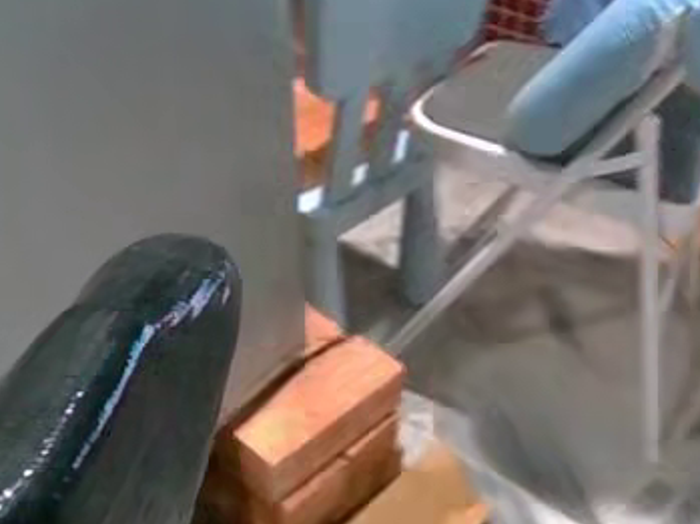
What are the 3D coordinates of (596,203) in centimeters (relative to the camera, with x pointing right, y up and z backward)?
(29.6, 7.0, -94.1)

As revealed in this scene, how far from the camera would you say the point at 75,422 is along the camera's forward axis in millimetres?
65

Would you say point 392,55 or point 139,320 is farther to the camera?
point 392,55

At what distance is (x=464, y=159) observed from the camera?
0.999 m

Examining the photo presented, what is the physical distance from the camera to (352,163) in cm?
107.8

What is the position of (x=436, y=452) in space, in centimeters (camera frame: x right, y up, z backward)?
(11.1, -24.3, -103.2)

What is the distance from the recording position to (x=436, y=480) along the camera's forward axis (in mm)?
1010

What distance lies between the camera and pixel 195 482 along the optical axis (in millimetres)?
96

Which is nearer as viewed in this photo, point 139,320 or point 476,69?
point 139,320

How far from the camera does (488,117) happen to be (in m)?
1.034

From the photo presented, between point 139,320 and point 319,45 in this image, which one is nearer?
point 139,320

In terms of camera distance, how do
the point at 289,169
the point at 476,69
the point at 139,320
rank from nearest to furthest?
the point at 139,320 < the point at 289,169 < the point at 476,69

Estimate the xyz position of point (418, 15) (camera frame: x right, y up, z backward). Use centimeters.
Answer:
(8.7, 31.5, -101.2)

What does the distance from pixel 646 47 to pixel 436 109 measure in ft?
1.091

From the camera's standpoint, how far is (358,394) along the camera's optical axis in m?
0.948

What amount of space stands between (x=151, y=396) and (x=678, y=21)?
0.798 meters

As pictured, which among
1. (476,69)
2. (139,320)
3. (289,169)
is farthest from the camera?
(476,69)

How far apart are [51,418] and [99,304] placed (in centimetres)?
1.6

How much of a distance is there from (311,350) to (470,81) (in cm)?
44.0

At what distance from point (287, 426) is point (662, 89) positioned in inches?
21.47

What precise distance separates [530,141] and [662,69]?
0.178 m

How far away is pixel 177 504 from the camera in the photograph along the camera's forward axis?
0.290ft

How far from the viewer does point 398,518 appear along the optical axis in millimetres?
967
